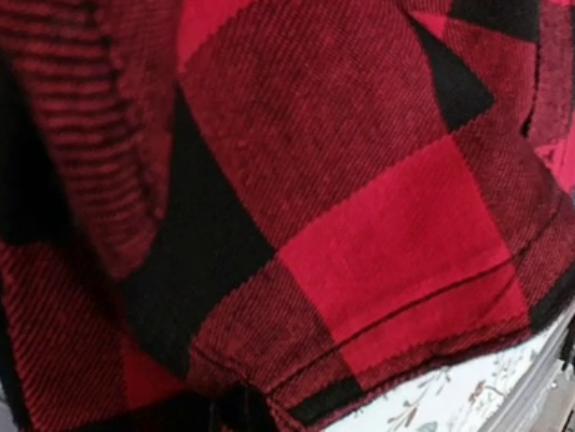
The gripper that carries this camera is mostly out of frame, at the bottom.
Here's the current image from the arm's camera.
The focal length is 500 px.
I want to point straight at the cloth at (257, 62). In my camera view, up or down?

Camera frame says up.

